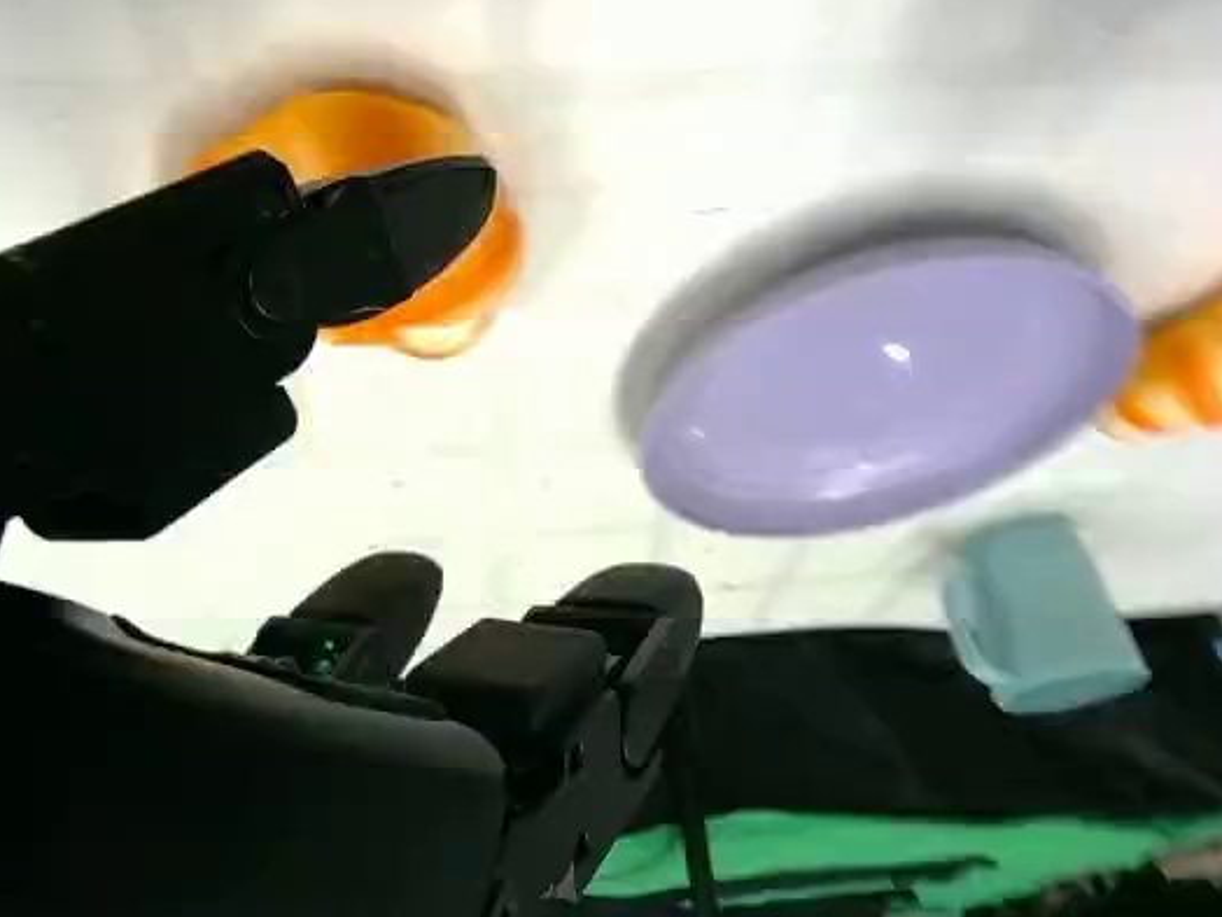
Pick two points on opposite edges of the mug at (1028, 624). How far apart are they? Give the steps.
Actual size ≈ 9.1 cm
Opposite edges: (959, 659), (1103, 587)
Apparent size = √((1103 − 959)² + (659 − 587)²) = 161 px
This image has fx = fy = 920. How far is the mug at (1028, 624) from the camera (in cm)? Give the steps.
Distance = focal length × actual size / apparent size = 920 × 9.1 / 161 = 52.0 cm
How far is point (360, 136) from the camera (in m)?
0.250
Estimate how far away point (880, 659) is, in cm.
89.5
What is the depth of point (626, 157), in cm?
28.4
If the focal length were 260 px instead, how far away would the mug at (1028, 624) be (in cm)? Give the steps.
Distance = focal length × actual size / apparent size = 260 × 9.1 / 161 = 14.7 cm
